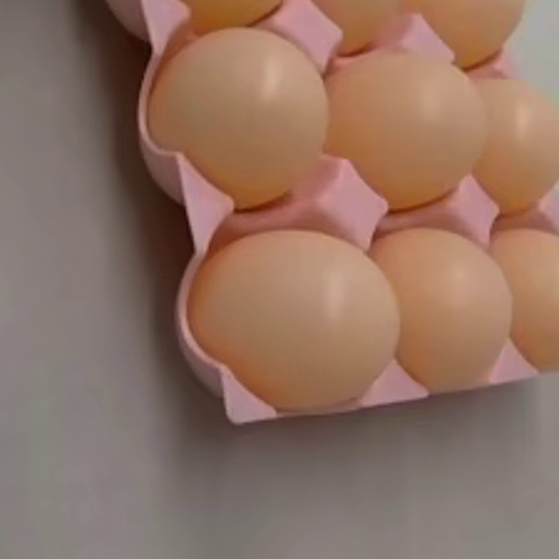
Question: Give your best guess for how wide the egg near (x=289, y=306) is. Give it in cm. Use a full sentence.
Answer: For the egg near (x=289, y=306), the width is 4.3 centimeters.

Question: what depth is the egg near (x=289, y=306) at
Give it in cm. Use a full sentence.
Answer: Measured from the camera, the egg near (x=289, y=306) is 20.5 centimeters away.

